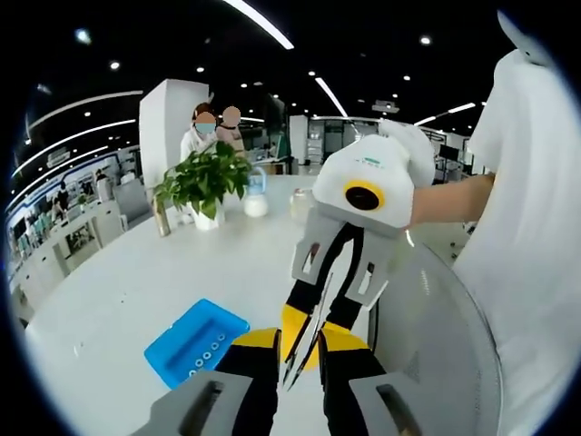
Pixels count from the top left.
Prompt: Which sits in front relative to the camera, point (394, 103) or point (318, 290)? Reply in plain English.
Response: point (318, 290)

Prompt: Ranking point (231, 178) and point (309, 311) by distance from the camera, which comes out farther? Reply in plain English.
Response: The more distant is point (231, 178).

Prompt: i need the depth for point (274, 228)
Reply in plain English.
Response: That's 70.2 centimeters.

